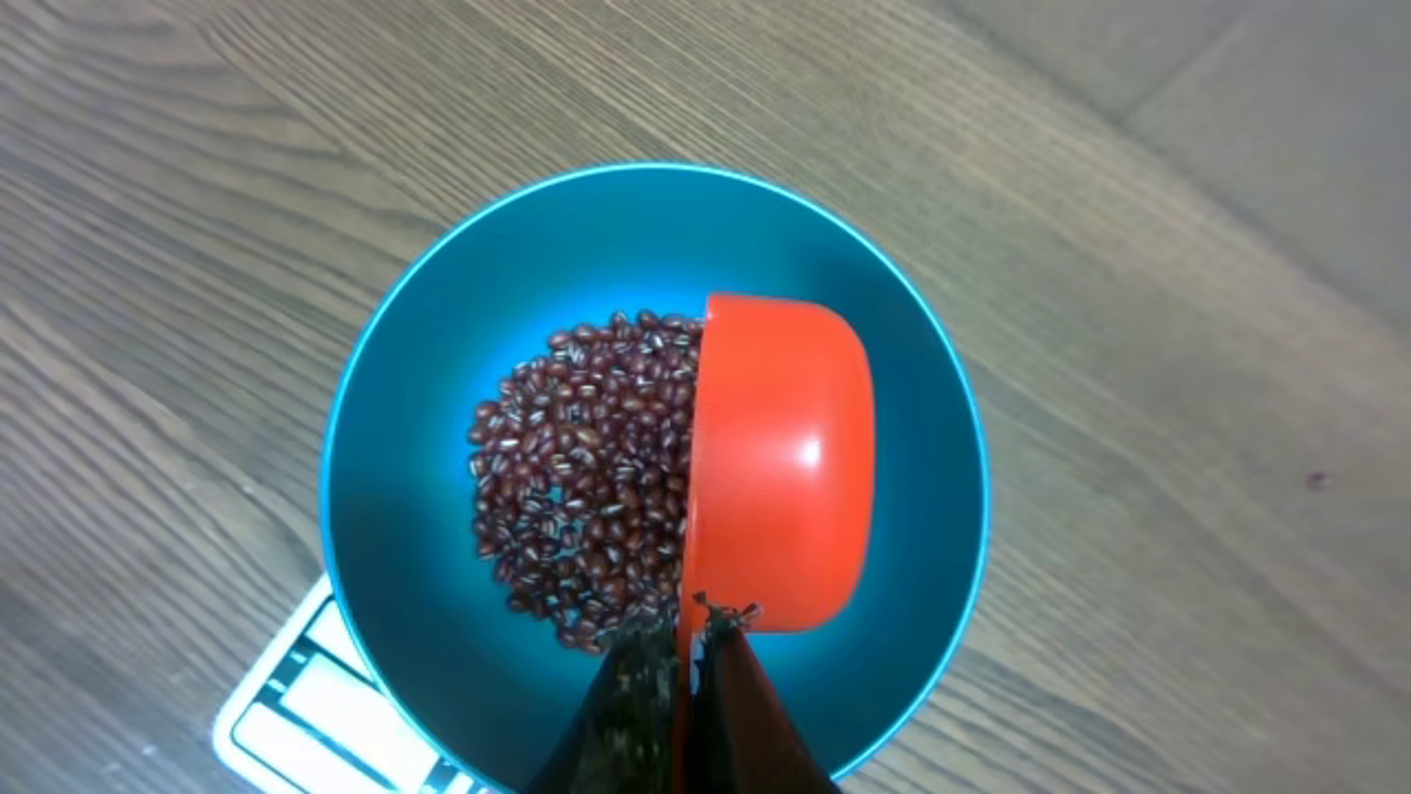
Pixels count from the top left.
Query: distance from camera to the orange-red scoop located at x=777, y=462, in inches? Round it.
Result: roughly 4 inches
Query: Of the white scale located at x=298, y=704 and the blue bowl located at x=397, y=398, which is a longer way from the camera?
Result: the white scale
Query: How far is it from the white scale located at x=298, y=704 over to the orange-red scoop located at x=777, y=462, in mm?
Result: roughly 200 millimeters
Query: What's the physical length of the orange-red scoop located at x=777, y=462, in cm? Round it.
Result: roughly 6 centimeters
